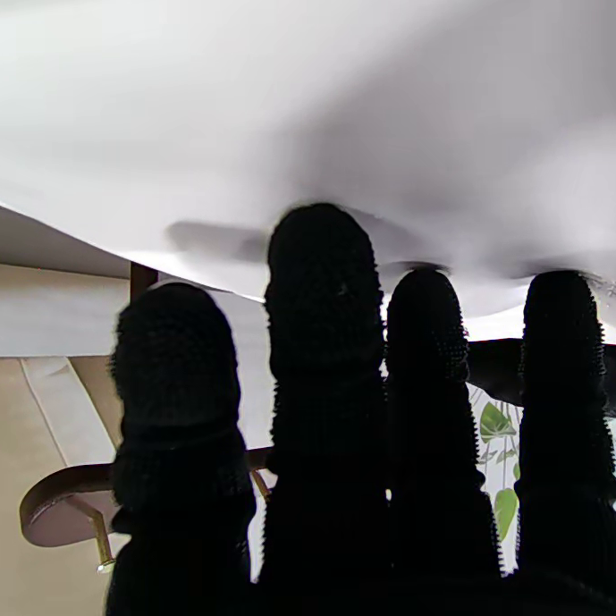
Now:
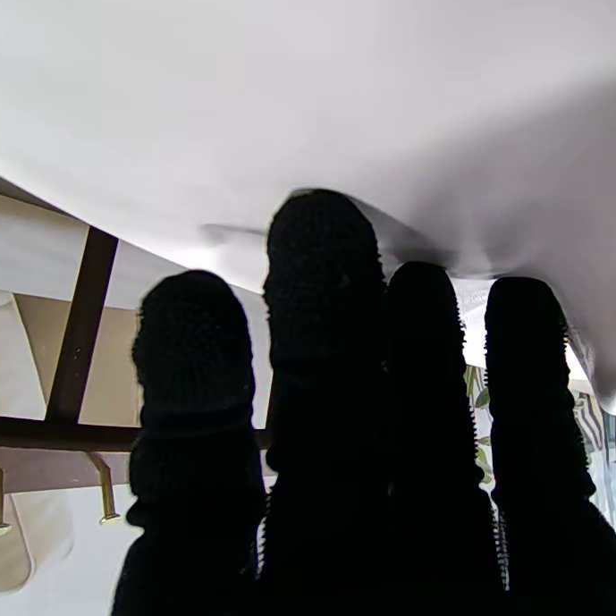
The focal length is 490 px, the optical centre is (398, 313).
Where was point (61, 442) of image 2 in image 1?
hidden
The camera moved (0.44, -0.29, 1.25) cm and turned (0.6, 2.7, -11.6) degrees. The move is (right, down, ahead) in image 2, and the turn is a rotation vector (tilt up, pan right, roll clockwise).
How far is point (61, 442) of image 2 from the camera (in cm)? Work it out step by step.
Match in image 1: hidden, so can't triangulate
Estimated depth: about 24.1 cm
